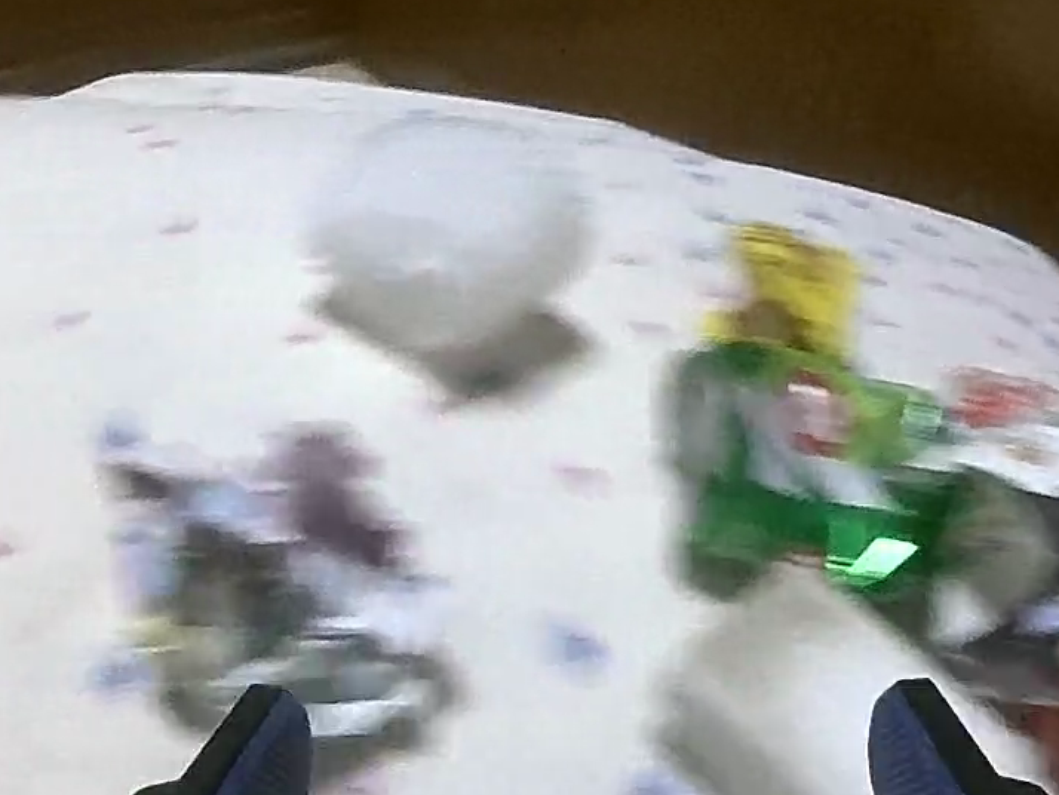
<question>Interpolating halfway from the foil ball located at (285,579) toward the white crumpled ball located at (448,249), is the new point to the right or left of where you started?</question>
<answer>right</answer>
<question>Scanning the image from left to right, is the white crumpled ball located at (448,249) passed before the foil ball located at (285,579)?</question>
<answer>no</answer>
